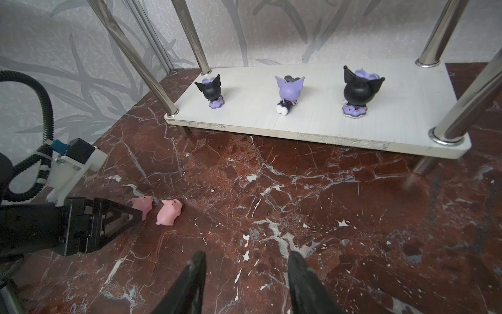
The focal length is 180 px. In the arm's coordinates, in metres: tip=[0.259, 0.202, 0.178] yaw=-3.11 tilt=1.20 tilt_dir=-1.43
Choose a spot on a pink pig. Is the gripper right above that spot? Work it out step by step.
Pink pig: pixel (170, 212)
Where the gripper would land: (282, 297)
Offset right in the picture ≈ -0.173 m
Offset up in the picture ≈ 0.111 m
Picture right, in the arm's axes = (cos(yaw), sin(yaw)) = (cos(-3.11), sin(-3.11)) = (-1.000, -0.032)
Picture up, in the arm's axes = (-sin(yaw), cos(yaw)) = (0.032, -1.000)
Move = offset right × picture right + offset up × picture up = -0.173 × (-1.000, -0.032) + 0.111 × (0.032, -1.000) = (0.177, -0.105) m
Goal = tip + move = (0.259, 0.202) + (0.177, -0.105) = (0.436, 0.097) m
Distance to move = √(0.177² + (-0.105)²) = 0.206 m
Lined up (within 0.02 m)? 0.206 ≥ 0.02, so no
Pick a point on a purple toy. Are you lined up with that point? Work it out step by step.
Purple toy: pixel (290, 85)
Where the gripper would land: (282, 297)
Offset right in the picture ≈ 0.059 m
Offset up in the picture ≈ 0.252 m
Picture right, in the arm's axes = (cos(yaw), sin(yaw)) = (cos(-3.11), sin(-3.11)) = (-1.000, -0.032)
Picture up, in the arm's axes = (-sin(yaw), cos(yaw)) = (0.032, -1.000)
Move = offset right × picture right + offset up × picture up = 0.059 × (-1.000, -0.032) + 0.252 × (0.032, -1.000) = (-0.051, -0.254) m
Goal = tip + move = (0.259, 0.202) + (-0.051, -0.254) = (0.208, -0.052) m
Distance to move = √((-0.051)² + (-0.254)²) = 0.259 m
Lined up (within 0.02 m)? 0.259 ≥ 0.02, so no
